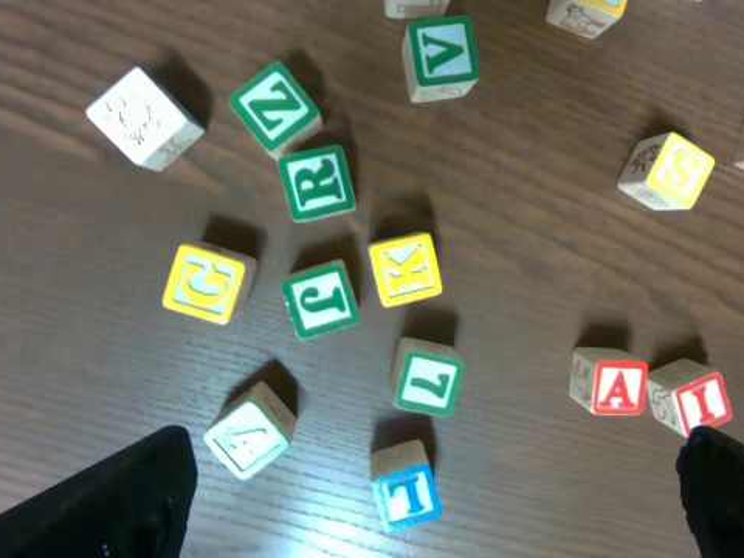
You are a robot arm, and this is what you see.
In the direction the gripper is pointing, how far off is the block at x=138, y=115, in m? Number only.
0.152

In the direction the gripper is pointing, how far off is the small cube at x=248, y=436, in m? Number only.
0.108

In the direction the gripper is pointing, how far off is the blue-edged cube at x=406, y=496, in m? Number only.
0.105

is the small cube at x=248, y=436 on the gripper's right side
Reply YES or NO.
NO

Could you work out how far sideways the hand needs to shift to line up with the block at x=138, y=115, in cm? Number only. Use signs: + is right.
-12.6

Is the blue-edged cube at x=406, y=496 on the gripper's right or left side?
left

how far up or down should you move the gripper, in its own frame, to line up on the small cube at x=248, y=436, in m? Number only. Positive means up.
-0.097

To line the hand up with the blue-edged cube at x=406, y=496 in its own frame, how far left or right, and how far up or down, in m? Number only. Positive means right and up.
[-0.013, -0.134]

